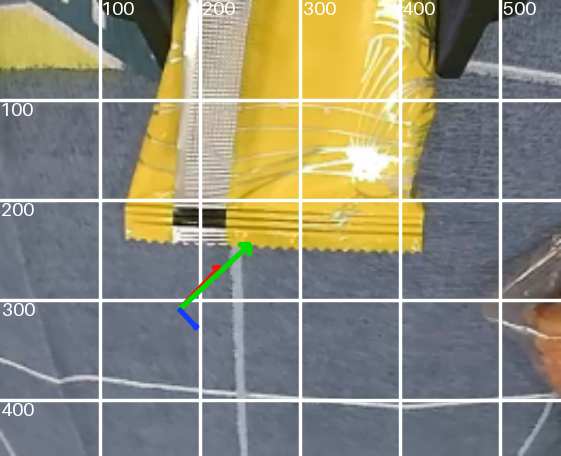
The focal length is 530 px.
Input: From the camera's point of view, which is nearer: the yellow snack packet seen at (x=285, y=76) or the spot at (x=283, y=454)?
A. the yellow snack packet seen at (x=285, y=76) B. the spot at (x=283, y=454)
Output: A
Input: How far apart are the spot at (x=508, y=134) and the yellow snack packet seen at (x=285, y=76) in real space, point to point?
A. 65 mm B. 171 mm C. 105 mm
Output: A
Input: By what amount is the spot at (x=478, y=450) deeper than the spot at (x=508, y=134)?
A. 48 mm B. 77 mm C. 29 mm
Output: B
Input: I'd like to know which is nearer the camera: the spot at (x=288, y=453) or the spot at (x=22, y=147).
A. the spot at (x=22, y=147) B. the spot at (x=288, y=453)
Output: A
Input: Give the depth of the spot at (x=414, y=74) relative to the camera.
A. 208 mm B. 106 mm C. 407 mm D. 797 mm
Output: B
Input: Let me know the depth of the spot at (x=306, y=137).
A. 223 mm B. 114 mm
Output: B
